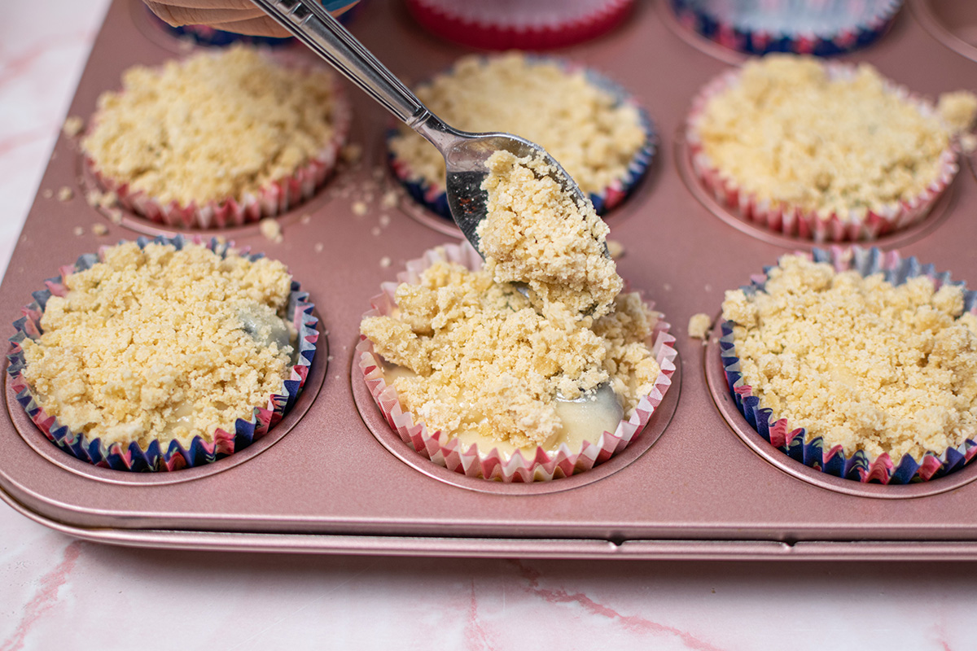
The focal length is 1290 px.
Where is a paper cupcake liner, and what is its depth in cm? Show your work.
Position in the image: (497, 458)
Edges: (356, 358), (634, 437)
Size in pixels = sqrt((634 - 356)**2 + (437 - 358)**2) = 289 px
Physical size ~ 6.6 cm
Depth = focal length * physical size / size in pixels = 1290 * 6.6 / 289 = 29.5 cm
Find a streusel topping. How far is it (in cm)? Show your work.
Position in the image: (162, 343)
Edges: (25, 375), (283, 314)
Size in pixels = sqrt((283 - 25)**2 + (375 - 314)**2) = 265 px
Physical size ~ 6.1 cm
Depth = focal length * physical size / size in pixels = 1290 * 6.1 / 265 = 29.7 cm
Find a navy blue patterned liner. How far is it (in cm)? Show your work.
Position in the image: (174, 449)
Edges: (15, 391), (303, 382)
Size in pixels = sqrt((303 - 15)**2 + (391 - 382)**2) = 288 px
Physical size ~ 6.6 cm
Depth = focal length * physical size / size in pixels = 1290 * 6.6 / 288 = 29.6 cm
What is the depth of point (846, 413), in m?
0.290
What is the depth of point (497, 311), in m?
0.306
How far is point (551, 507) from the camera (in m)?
0.288
